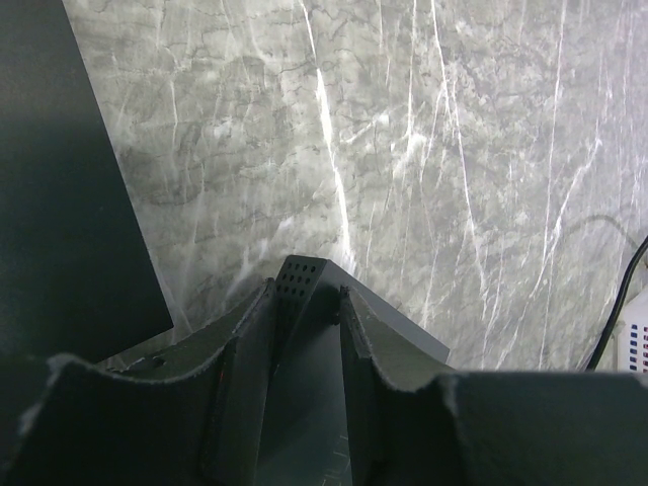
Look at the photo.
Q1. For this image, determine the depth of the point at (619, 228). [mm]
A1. About 492 mm.

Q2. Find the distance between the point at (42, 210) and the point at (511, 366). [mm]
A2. About 323 mm.

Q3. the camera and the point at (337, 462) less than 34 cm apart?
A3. Yes.

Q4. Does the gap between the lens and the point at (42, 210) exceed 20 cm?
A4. No.

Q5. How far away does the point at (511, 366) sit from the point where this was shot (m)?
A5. About 0.310 m.

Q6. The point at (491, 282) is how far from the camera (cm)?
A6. About 28.1 cm.

